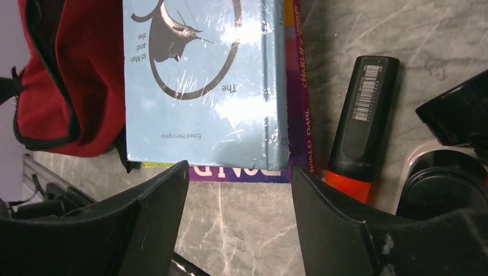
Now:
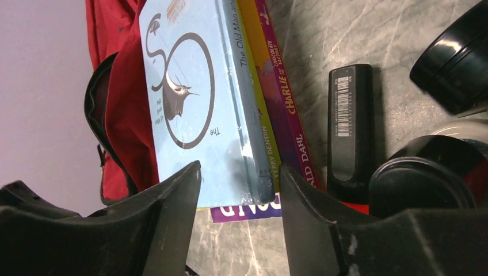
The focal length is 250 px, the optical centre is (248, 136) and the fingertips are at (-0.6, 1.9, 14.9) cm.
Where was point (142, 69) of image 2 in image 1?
out of view
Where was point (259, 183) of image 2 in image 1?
[279, 150]
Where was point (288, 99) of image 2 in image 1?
[303, 71]
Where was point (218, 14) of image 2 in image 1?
out of view
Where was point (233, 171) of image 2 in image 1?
[247, 132]
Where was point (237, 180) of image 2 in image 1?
[250, 142]
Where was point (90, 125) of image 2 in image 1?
[33, 42]
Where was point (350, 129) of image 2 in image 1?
[369, 114]
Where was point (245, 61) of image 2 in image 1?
[283, 22]
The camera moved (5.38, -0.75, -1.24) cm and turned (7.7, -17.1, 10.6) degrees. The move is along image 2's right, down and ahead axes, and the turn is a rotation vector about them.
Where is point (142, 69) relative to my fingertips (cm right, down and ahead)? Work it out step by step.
Same point in image 1: out of view, so can't triangulate
Depth ≈ 29.4 cm
Right of the camera ≈ -12.6 cm
Down from the camera ≈ -8.0 cm
From the fingertips = (right, down, depth) − fingertips = (-12.6, -8.0, 29.4) − (-0.6, 1.9, 14.9) = (-12.0, -9.9, 14.5) cm
Between the fingers? no
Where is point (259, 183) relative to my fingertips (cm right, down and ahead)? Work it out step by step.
Same point in image 1: (279, 150)
Lens distortion: small
Without the rotation = (279, 150) rotated by (-7.7, 17.1, -10.6) degrees = (367, 173)
Parallax in x = 367 − 259 = 108 px
Pixels from centre = 367 − 248 = 119 px
Depth = (focal length × move right − pixels from centre × move ahead) / parallax = (250 × 5.38 − 119 × (-1.24)) / 108 = (1345 − (-147.56)) / 108 = 1492.56 / 108 = 13.8 cm
Right of the camera = (x − centre x) × depth / focal length = (259 − 248) × 13.8 / 250 = 0.6 cm
Down from the camera = (y − centre y) × depth / focal length = (183 − 136) × 13.8 / 250 = 2.6 cm
From the fingertips = (right, down, depth) − fingertips = (0.6, 2.6, 13.8) − (-0.6, 1.9, 14.9) = (1.2, 0.7, -1.1) cm
Between the fingers? yes
